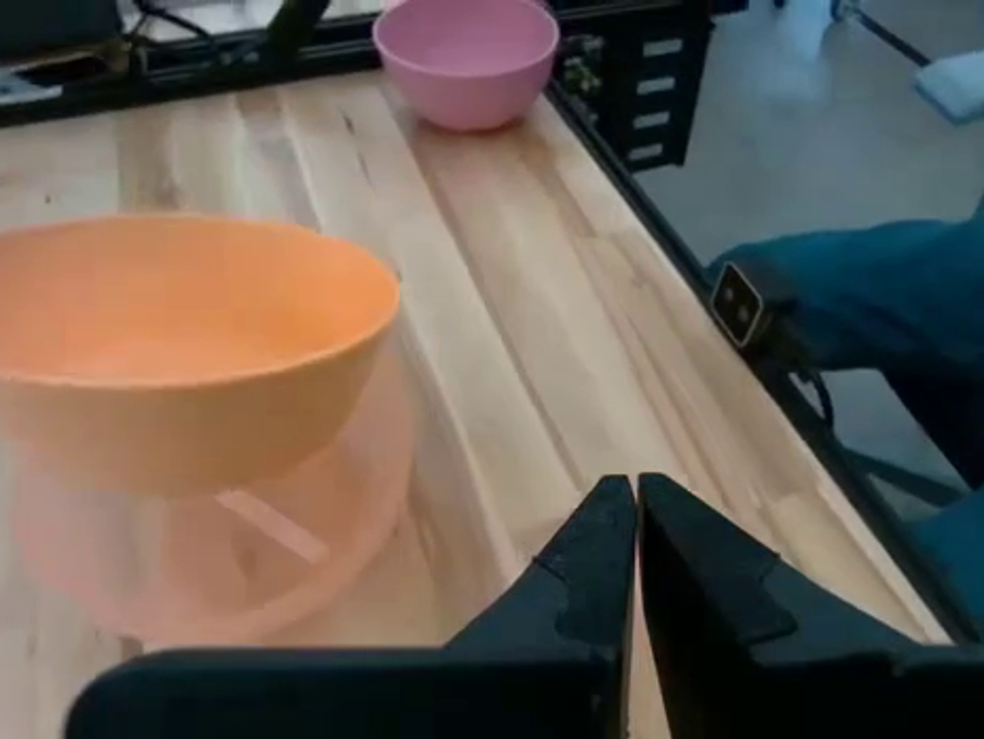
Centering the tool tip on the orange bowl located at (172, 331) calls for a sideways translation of 8 in to the left.
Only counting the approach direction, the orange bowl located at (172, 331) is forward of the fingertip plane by 9 in.
